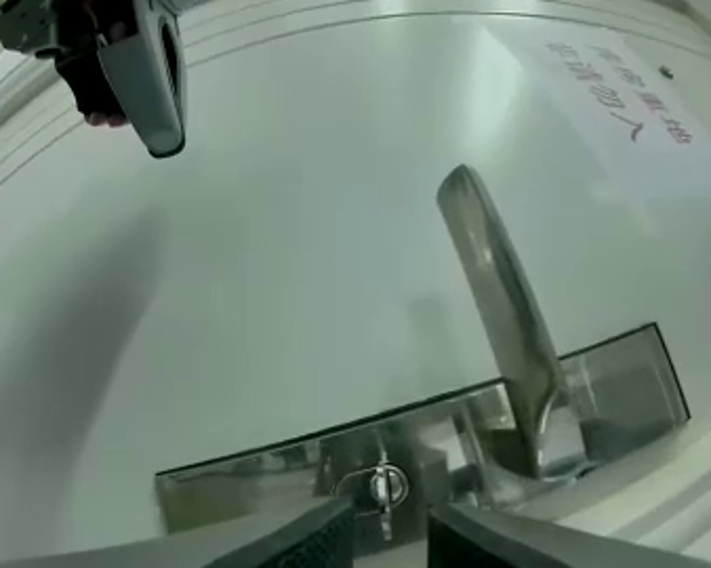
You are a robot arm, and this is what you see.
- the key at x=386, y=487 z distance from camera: 5.5 inches.
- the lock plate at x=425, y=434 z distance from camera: 5.9 inches.
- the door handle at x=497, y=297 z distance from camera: 4.5 inches.
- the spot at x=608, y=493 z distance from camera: 4.5 inches.
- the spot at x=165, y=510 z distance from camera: 5.9 inches.
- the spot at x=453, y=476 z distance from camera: 5.4 inches.
